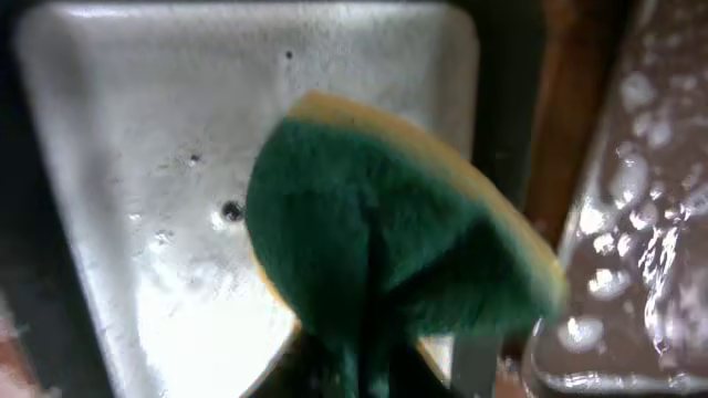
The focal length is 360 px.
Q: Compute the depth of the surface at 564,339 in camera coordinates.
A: 20.5 centimetres
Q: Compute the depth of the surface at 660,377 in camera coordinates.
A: 22.0 centimetres
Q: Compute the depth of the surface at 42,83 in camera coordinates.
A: 13.6 centimetres
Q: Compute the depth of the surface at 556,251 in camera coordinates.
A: 18.5 centimetres
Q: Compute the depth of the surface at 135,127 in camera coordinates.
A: 14.4 centimetres
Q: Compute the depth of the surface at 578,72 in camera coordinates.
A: 15.7 centimetres
